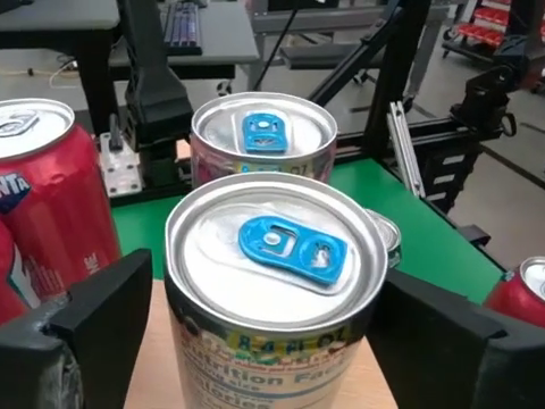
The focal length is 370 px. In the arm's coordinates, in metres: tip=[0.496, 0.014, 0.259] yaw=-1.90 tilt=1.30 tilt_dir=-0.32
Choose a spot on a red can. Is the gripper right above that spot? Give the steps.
Red can: pixel (15, 147)
Going straight down, the gripper lands at: (254, 272)
Offset right in the picture: about -0.091 m
Offset up in the picture: about 0.054 m
Picture right, in the arm's axes = (cos(yaw), sin(yaw)) = (cos(-1.90), sin(-1.90)) = (-0.323, -0.946)
Picture up, in the arm's axes = (-sin(yaw), cos(yaw)) = (0.946, -0.323)
Move = offset right * picture right + offset up * picture up = -0.091 * (-0.323, -0.946) + 0.054 * (0.946, -0.323) = (0.080, 0.069) m
Target = tip + move = (0.496, 0.014) + (0.080, 0.069) = (0.576, 0.083) m
Distance to move = sqrt(0.080^2 + 0.069^2) = 0.106 m
Lined up (within 0.02 m)? 0.106 >= 0.02, so no
